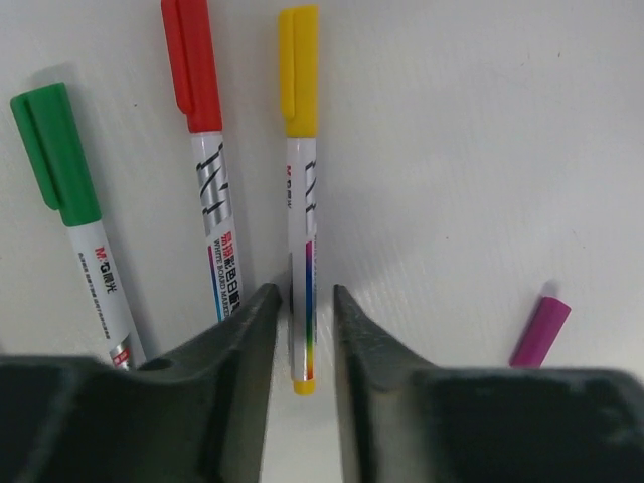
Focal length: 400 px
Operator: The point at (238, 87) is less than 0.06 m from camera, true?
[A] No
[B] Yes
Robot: A
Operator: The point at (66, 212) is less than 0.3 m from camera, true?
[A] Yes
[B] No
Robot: A
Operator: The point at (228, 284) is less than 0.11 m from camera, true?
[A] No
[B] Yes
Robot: A
